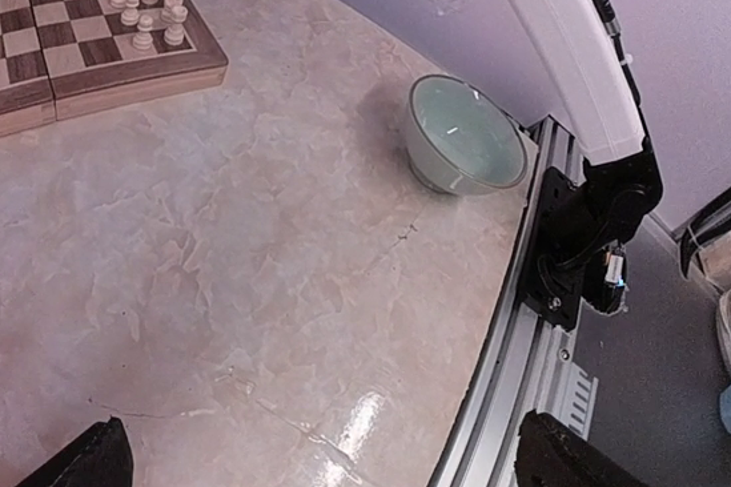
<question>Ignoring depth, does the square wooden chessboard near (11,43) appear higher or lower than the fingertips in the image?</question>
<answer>Higher.</answer>
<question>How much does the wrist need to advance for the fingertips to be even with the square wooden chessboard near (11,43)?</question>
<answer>Around 26.1 centimetres.</answer>
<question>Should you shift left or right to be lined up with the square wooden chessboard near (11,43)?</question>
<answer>Left.</answer>
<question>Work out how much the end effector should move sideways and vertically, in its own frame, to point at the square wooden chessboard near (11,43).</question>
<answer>Left: 23.5 centimetres, up: 7.9 centimetres.</answer>
